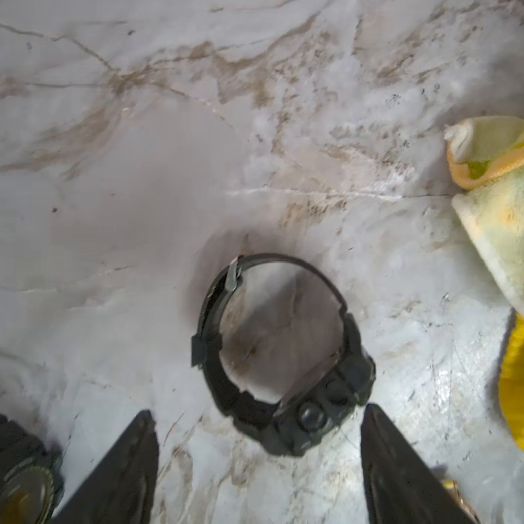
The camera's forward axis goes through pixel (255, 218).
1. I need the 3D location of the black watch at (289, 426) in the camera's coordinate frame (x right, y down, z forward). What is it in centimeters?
1.4, 6.7, 12.7
